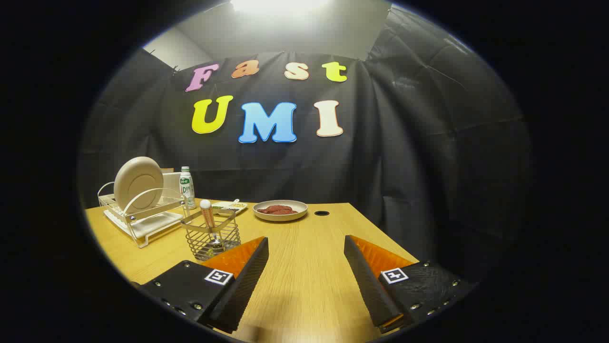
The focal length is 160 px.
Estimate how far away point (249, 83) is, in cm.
84.4
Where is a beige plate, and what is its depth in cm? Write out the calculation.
Pixel: (299, 206)
Edges: (253, 210), (307, 210)
Size in pixels = 307 - 253 = 54 px
Physical size ≈ 19.0 cm
Distance from the camera = focal length × physical size / size in pixels = 160 × 19.0 / 54 = 56.3 cm
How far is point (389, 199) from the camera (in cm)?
77.5
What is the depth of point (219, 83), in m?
0.818
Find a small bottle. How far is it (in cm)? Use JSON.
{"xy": [187, 188], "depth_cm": 49.2}
